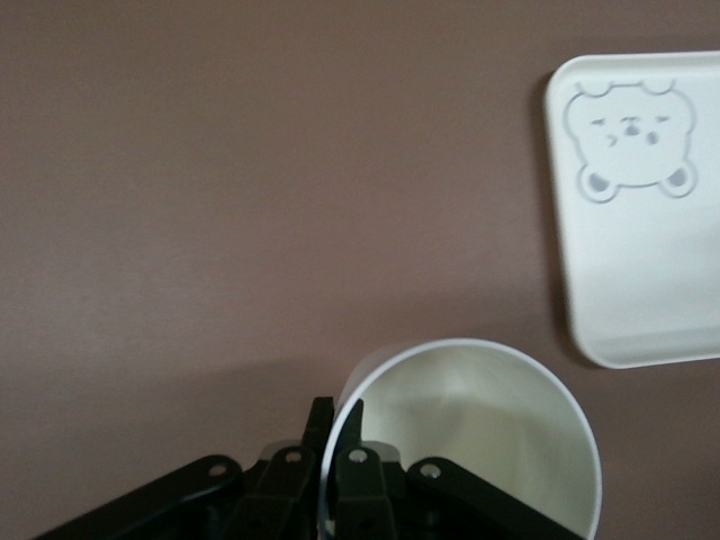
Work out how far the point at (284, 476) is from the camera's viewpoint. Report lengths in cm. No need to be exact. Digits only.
11

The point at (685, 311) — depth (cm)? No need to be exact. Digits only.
31

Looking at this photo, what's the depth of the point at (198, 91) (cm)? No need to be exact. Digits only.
29

